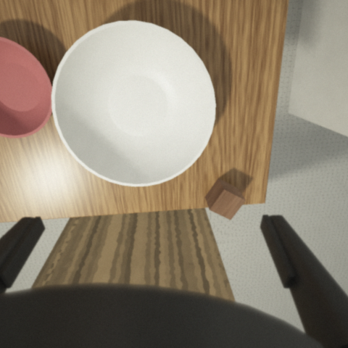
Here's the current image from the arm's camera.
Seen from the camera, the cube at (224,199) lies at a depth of 32.1 cm.
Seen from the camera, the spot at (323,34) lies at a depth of 73.2 cm.
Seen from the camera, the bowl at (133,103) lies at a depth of 29.5 cm.
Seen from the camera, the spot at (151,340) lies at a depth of 2.6 cm.
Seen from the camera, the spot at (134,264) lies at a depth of 75.8 cm.
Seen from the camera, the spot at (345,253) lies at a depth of 128.3 cm.
